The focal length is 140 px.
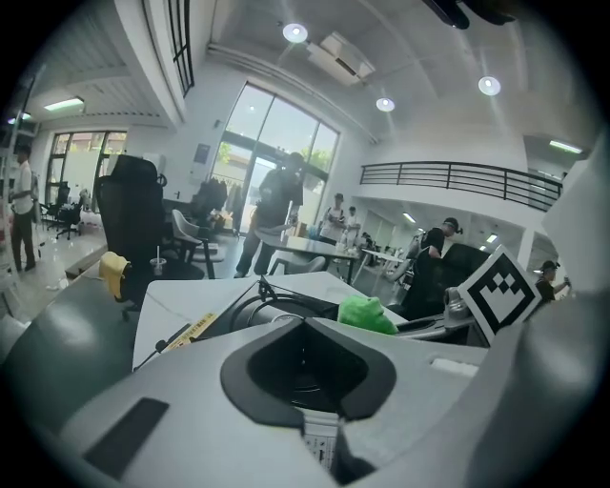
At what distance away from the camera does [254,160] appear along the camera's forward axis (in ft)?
10.800

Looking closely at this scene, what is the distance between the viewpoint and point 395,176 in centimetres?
369.5

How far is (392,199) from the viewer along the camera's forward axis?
375.9cm

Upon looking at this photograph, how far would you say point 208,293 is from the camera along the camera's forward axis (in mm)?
321

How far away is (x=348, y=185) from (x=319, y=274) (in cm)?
483.4

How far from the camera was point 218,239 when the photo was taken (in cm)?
302.5

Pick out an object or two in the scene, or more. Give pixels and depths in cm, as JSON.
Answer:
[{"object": "stove", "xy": [255, 311], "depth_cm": 21.4}, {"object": "cloth", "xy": [361, 313], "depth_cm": 16.6}]

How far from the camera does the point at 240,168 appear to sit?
3.183m

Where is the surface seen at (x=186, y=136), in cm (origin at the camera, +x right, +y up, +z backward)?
(-255.7, 238.9, -219.0)

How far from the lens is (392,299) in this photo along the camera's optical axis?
2.591 meters

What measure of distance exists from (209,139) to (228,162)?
0.706m

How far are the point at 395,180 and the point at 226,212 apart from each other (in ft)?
15.592

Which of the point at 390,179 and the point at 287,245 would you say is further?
the point at 390,179

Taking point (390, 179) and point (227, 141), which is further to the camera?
point (390, 179)

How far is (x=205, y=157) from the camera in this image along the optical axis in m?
2.583

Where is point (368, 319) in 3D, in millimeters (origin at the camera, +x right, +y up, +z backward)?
(82, -94, -160)

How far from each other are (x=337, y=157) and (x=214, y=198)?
3834mm

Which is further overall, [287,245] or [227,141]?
[227,141]
